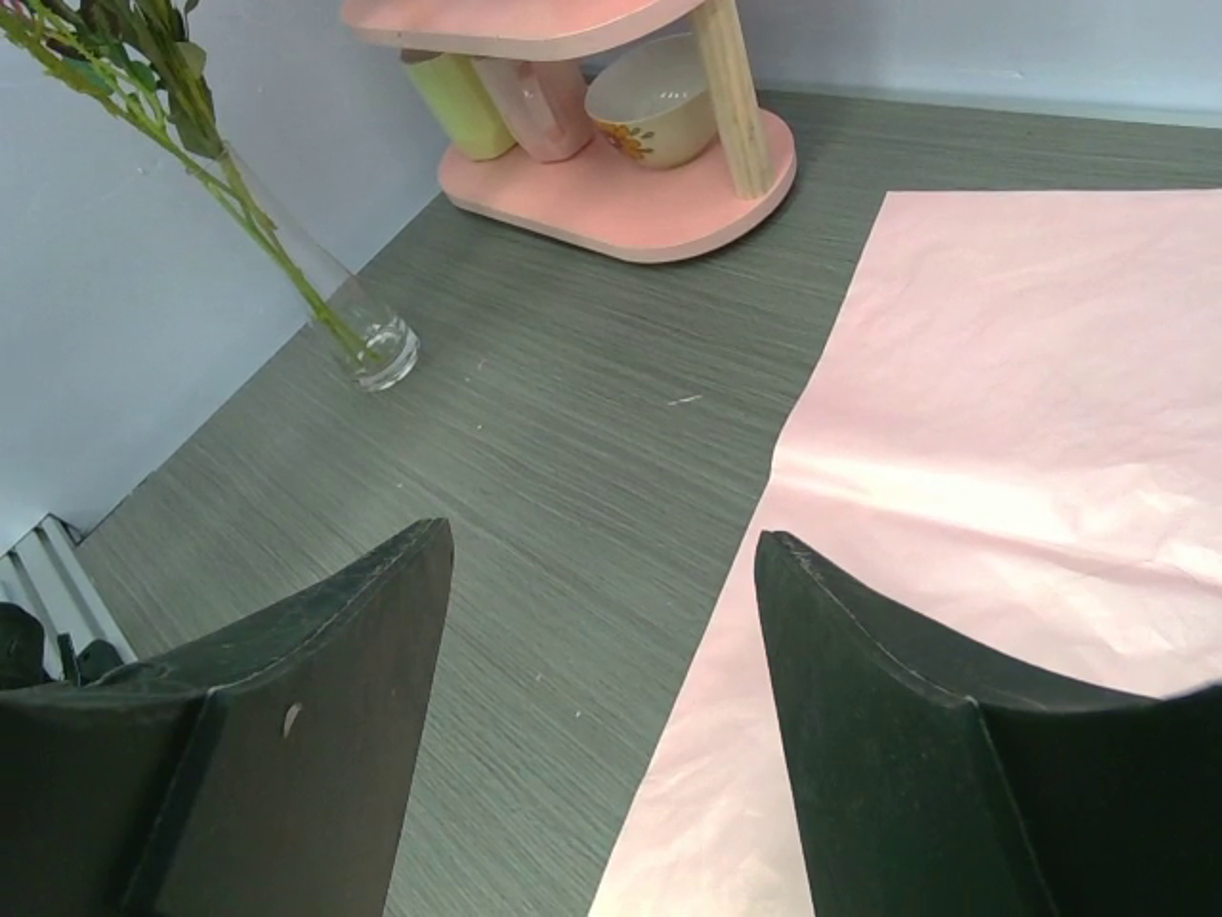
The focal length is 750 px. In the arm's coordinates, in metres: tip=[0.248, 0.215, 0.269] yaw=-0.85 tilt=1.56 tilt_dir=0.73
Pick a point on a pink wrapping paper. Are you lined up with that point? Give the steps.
Pink wrapping paper: pixel (999, 449)
Going straight down, the gripper lands at: (806, 831)
Gap right in the image ≈ 0.132 m
Gap up in the image ≈ 0.176 m
Image right, in the arm's axes = (cos(yaw), sin(yaw)) = (cos(-0.85), sin(-0.85)) = (0.660, -0.751)
Image up, in the arm's axes = (-sin(yaw), cos(yaw)) = (0.751, 0.660)
Move = gap right * image right + gap up * image up = 0.132 * (0.660, -0.751) + 0.176 * (0.751, 0.660) = (0.219, 0.017) m
Goal = tip + move = (0.248, 0.215) + (0.219, 0.017) = (0.467, 0.232) m
Distance to move = sqrt(0.219^2 + 0.017^2) = 0.220 m
Lined up (within 0.02 m)? 0.220 >= 0.02, so no
